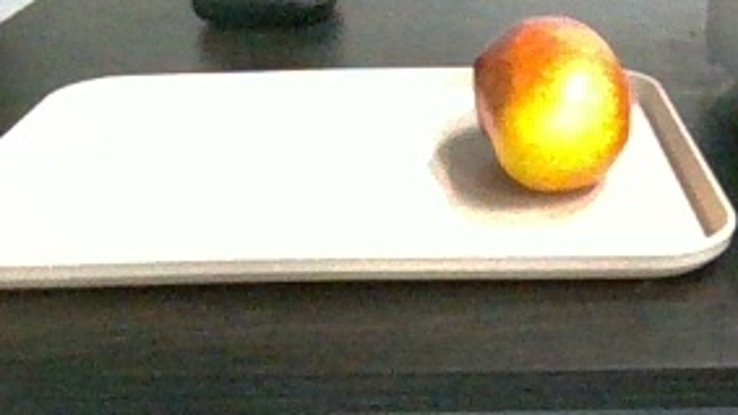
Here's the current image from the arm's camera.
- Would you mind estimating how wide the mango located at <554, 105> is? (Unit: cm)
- Around 6.4 centimeters across.
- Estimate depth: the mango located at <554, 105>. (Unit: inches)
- I'd estimate 16.0 inches.
